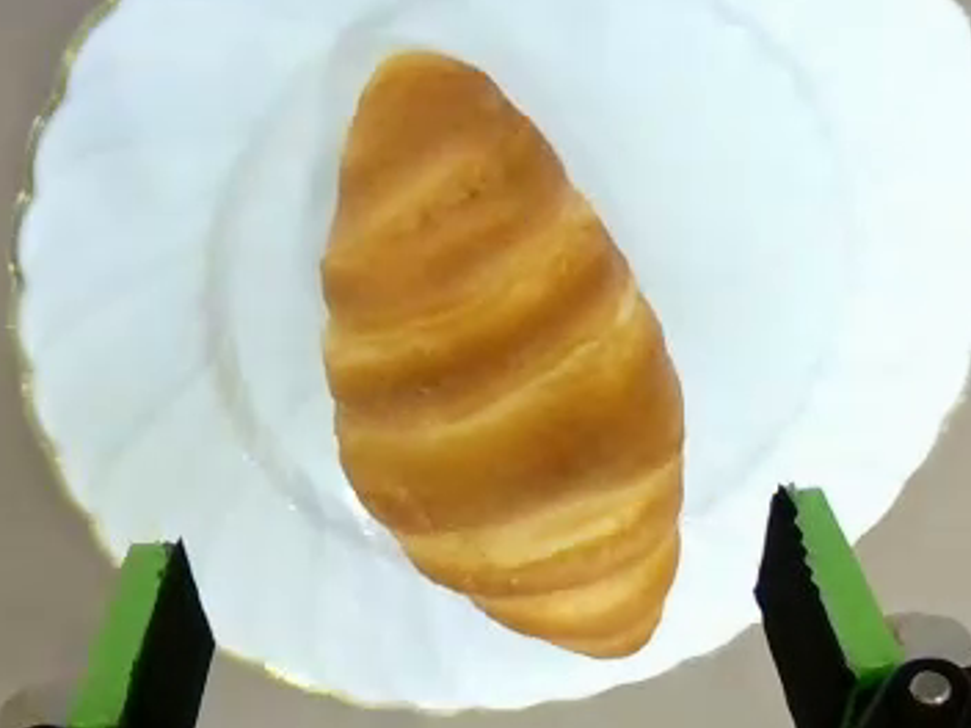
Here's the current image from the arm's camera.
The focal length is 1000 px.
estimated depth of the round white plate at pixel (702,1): 19.0 cm
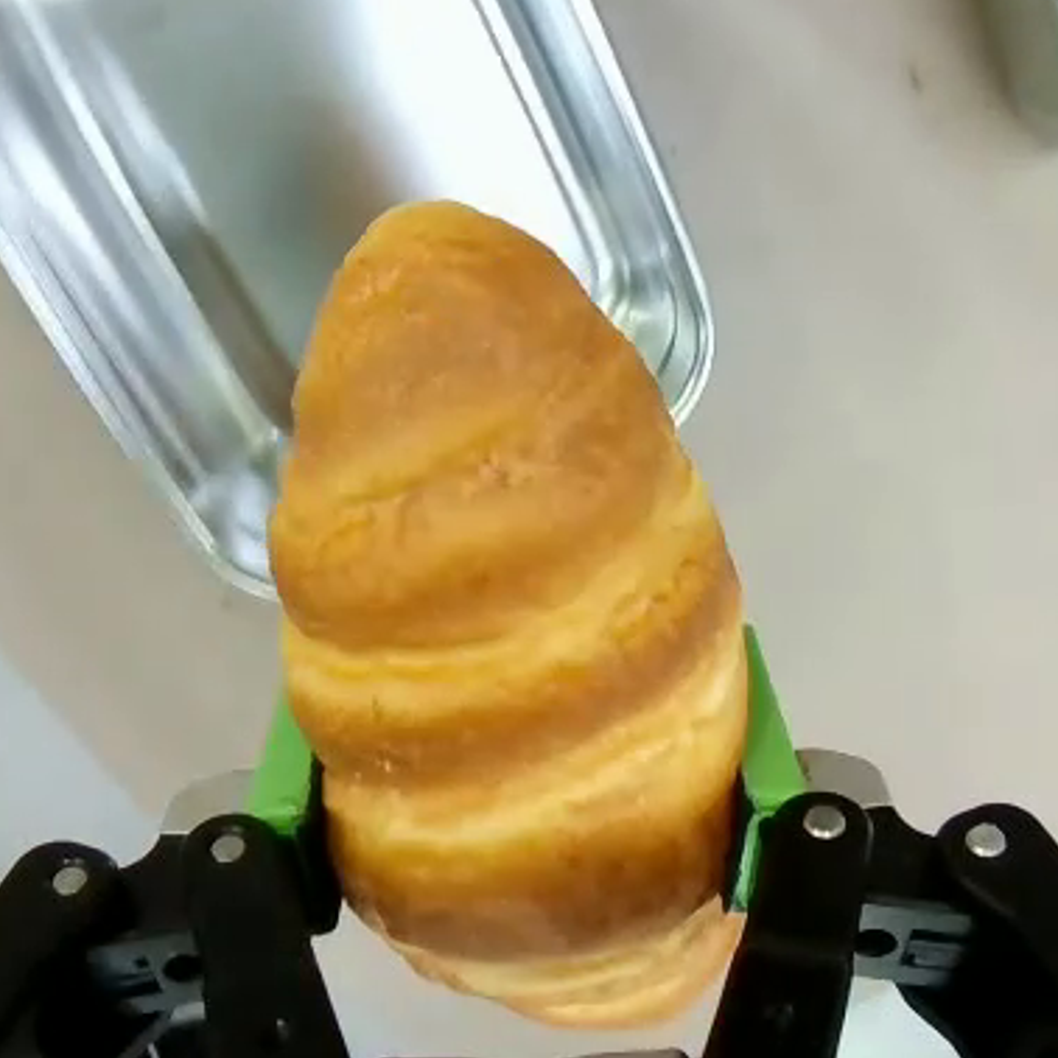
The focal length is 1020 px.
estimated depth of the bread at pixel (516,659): 10.3 cm
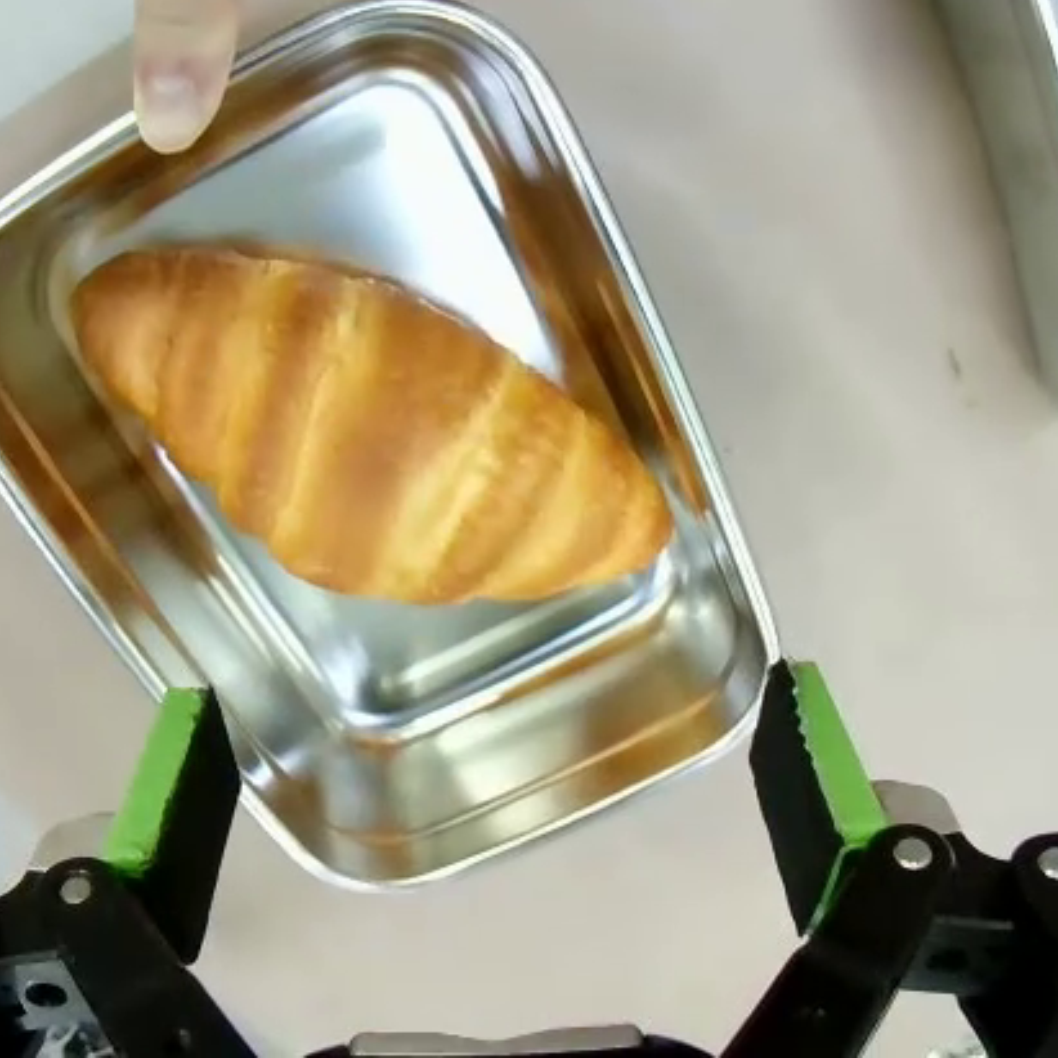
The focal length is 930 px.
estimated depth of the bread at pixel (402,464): 18.6 cm
